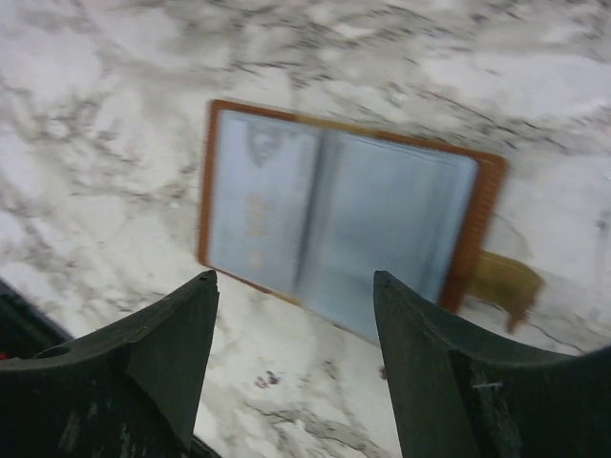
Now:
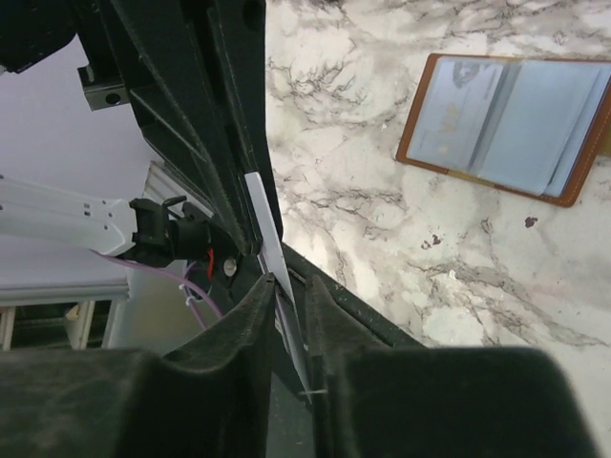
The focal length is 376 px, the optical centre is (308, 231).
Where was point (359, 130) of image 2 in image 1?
[143, 206]
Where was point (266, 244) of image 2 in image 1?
moved
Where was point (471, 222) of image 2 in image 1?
[312, 362]
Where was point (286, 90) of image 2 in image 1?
[34, 127]
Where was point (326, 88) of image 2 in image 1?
[85, 132]
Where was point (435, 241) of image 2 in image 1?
[272, 380]
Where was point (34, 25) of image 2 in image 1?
moved
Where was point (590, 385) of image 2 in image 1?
out of view
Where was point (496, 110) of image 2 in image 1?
[318, 211]
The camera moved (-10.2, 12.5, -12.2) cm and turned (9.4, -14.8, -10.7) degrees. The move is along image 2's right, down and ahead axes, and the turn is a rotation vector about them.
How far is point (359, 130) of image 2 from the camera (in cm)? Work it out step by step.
In image 1: (143, 206)
Lens distortion: small
Without the rotation = (143, 206) rotated by (-9.4, 14.8, 10.7) degrees = (250, 248)
Shift in y = 248 - 130 = 118 px
Pixels from centre = 248 - 231 = 17 px
Depth = (focal length * move down - pixels from centre * move ahead) / shift = (376 * 12.5 - 17 * (-12.2)) / 118 = (4700 - (-207.4)) / 118 = 4907.4 / 118 = 41.6 cm
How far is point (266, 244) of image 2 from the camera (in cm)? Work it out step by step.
In image 1: it moved, so can't triangulate
Depth: about 14.2 cm
